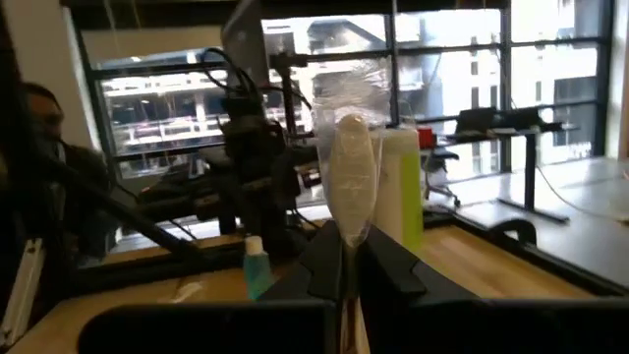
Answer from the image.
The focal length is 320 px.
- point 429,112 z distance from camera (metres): 3.60
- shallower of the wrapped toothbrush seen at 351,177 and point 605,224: wrapped toothbrush seen at 351,177
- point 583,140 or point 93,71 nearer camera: point 93,71
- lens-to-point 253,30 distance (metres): 1.06
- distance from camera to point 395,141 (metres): 0.49
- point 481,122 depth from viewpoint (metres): 2.51
